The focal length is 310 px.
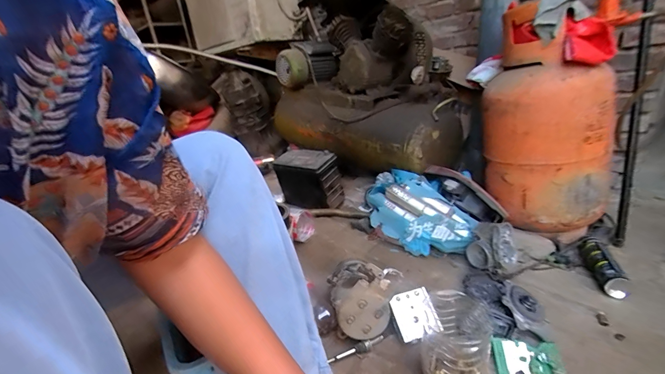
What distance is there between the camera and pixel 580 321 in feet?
2.019

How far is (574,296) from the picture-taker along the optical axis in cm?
67.3

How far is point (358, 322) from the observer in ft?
1.966

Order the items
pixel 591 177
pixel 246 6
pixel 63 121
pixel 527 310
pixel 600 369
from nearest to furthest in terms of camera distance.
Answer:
pixel 63 121 < pixel 600 369 < pixel 527 310 < pixel 591 177 < pixel 246 6

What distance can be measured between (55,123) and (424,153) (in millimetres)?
971

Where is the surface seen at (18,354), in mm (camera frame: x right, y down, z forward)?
(-132, 71, 129)

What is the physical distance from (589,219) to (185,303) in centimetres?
96.3

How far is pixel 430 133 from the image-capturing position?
1042 mm

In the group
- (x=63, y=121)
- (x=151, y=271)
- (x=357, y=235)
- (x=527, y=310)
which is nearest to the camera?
(x=63, y=121)

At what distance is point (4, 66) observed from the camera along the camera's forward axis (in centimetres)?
16.6

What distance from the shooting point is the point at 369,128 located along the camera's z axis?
1.198 m

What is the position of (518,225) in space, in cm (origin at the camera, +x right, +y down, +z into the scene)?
(56.0, 11.6, 92.2)

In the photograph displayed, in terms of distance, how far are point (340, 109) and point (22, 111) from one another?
3.898 ft

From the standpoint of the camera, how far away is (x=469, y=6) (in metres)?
1.320

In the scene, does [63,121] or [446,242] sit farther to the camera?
[446,242]

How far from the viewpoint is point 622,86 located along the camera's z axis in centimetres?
92.7

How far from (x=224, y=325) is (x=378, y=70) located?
1.148 meters

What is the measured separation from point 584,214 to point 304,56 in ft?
4.076

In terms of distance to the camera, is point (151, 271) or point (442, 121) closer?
point (151, 271)

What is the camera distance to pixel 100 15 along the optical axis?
0.647 ft

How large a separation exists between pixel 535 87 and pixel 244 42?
160.7 cm

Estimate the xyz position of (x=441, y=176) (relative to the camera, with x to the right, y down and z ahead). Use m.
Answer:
(0.345, -0.033, 0.974)

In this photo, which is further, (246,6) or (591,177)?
(246,6)
